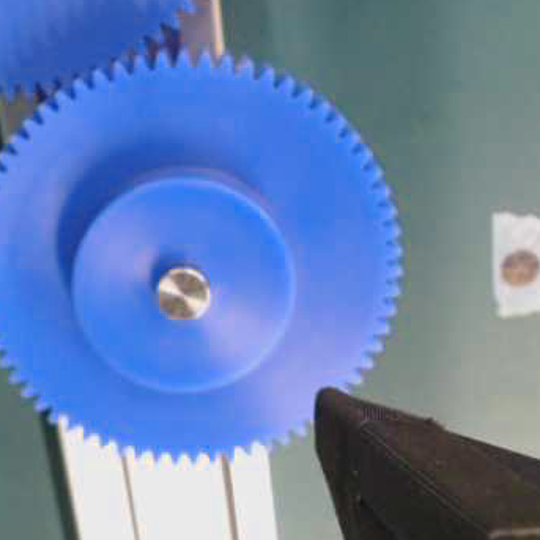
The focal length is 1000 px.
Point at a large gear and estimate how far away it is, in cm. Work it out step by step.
Pixel: (213, 173)
Edge pixels: (179, 454), (193, 64)
Span in pixels = sqrt((193 - 179)^2 + (454 - 64)^2) = 390 px
Real span ≈ 7.4 cm
Distance = focal length * real span / span in pixels = 1000 * 7.4 / 390 = 19.0 cm
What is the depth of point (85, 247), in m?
0.179
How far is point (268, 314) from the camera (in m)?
0.186
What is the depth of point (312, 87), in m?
0.284
